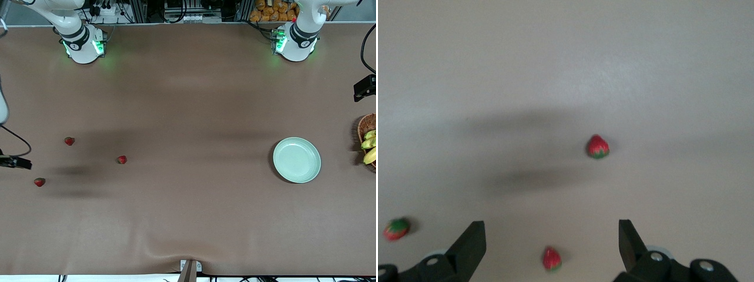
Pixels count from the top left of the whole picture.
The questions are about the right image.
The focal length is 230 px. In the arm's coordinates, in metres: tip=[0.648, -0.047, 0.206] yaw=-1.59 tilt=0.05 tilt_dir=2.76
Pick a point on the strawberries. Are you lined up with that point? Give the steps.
Strawberries: pixel (552, 259)
Going straight down, the gripper lands at: (561, 156)
Gap right in the picture ≈ -0.020 m
Gap up in the picture ≈ -0.173 m
Picture right, in the arm's axes = (cos(yaw), sin(yaw)) = (cos(-1.59), sin(-1.59)) = (-0.019, -1.000)
Picture up, in the arm's axes = (-sin(yaw), cos(yaw)) = (1.000, -0.019)
Move = gap right * picture right + gap up * picture up = -0.020 * (-0.019, -1.000) + (-0.173) * (1.000, -0.019) = (-0.173, 0.023) m
Target = tip + move = (0.648, -0.047) + (-0.173, 0.023) = (0.475, -0.024) m
Length of the move = sqrt((-0.173)^2 + 0.023^2) = 0.175 m
Lined up (within 0.02 m)? 0.175 >= 0.02, so no
